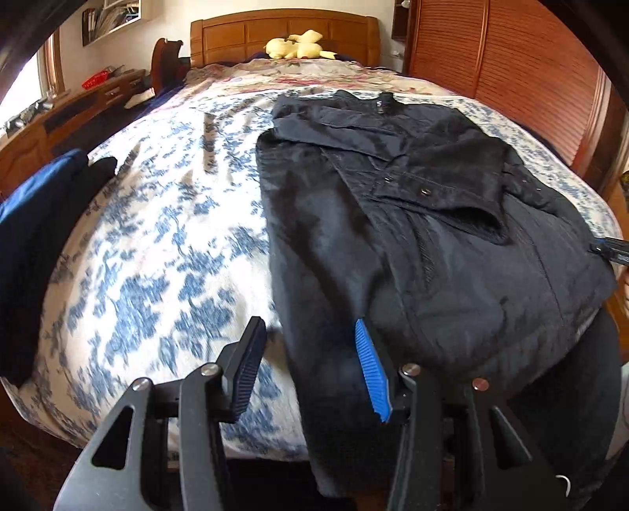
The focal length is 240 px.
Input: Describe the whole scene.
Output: A black garment with a zipper and pockets is spread over a bed with a blue and white floral cover, and a yellow plush toy lies near the wooden headboard. Wooden furniture stands on both sides, and dark blue fabric hangs at the left. Black grippers, with blue pads visible on some of their jaws, reach in from the bottom and right edges.
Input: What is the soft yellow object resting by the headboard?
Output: It is a yellow plush toy.
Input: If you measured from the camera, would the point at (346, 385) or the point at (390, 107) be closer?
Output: The point at (346, 385).
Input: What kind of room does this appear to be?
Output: It appears to be a bedroom.
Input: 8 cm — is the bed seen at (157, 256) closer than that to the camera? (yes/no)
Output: No.
